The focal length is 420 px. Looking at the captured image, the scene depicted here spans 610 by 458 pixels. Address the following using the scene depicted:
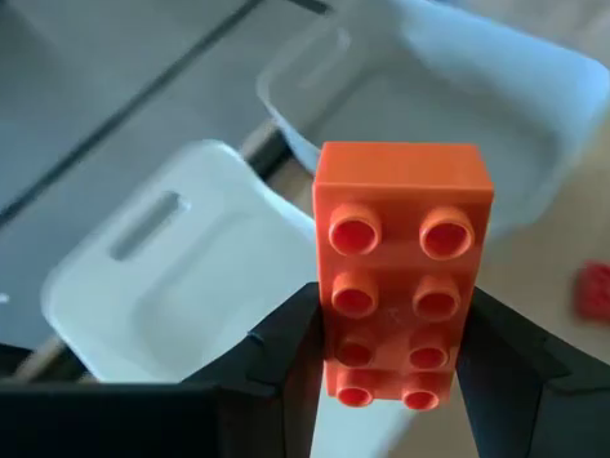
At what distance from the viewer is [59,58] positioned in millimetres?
1986

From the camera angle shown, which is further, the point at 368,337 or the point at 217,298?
the point at 217,298

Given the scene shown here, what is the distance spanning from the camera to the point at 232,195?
30.3cm

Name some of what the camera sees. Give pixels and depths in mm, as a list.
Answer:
- orange-red studded block (401, 272): 80 mm

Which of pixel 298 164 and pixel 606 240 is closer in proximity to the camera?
pixel 606 240

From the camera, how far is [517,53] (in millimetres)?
264

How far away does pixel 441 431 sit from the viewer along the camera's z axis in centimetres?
23.5

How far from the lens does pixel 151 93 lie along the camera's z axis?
1746 mm

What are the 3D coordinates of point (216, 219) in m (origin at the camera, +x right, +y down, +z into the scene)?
(-0.064, -0.006, 0.314)

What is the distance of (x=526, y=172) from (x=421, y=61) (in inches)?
4.84

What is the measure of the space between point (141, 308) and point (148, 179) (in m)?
1.325

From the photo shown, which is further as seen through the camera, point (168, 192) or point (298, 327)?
point (168, 192)

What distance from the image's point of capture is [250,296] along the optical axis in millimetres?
297

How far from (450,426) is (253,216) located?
0.644 ft

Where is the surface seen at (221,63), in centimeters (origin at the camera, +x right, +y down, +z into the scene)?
(-33.5, -66.9, 173.9)

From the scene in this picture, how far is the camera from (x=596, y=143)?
293mm

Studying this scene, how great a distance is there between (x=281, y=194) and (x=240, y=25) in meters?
1.737

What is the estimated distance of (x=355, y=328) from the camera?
89 millimetres
